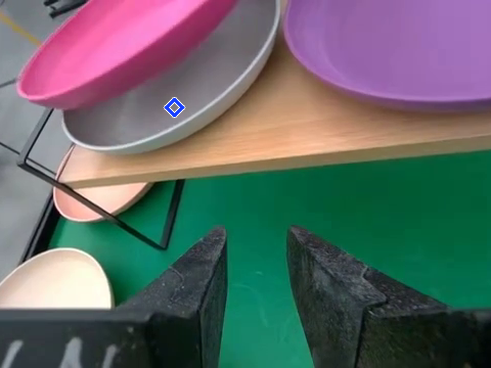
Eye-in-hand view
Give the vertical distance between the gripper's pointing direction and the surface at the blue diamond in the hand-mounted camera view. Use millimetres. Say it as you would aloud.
twenty-five millimetres up
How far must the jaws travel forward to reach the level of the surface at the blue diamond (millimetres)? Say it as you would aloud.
one hundred sixty-nine millimetres
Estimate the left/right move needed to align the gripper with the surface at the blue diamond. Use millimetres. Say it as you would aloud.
fifty-three millimetres left
